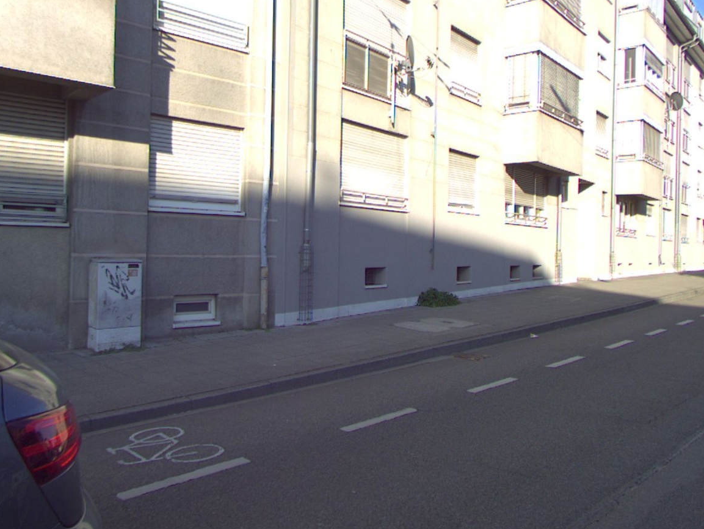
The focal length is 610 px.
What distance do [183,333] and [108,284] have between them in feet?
5.03

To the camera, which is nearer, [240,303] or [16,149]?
[16,149]

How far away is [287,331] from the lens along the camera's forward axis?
9035 mm

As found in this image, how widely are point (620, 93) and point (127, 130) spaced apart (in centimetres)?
2180

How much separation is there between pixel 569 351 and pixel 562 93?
10222 millimetres

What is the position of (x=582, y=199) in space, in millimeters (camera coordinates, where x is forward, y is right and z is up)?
(22998, 8087, 2245)

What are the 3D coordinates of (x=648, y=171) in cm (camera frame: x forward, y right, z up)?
(2444, 1092, 338)

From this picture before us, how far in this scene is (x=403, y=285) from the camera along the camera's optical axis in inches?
495

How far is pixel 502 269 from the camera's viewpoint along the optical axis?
1638 cm

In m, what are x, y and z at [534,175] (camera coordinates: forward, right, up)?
(18.22, 5.13, 2.48)

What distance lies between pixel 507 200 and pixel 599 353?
325 inches

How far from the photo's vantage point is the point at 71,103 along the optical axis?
7.21m

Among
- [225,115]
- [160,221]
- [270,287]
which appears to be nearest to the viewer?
[160,221]

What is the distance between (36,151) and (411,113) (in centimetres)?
778

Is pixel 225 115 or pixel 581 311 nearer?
pixel 225 115

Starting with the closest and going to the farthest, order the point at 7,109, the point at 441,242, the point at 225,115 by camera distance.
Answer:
the point at 7,109 < the point at 225,115 < the point at 441,242

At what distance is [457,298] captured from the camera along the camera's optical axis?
13.3 metres

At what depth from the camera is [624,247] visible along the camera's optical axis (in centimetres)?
2560

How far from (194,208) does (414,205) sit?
18.3 feet

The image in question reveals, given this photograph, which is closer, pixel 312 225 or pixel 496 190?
pixel 312 225

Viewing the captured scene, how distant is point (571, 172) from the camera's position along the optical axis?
2038 centimetres

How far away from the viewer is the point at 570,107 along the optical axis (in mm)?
17614

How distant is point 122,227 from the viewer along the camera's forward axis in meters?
7.70
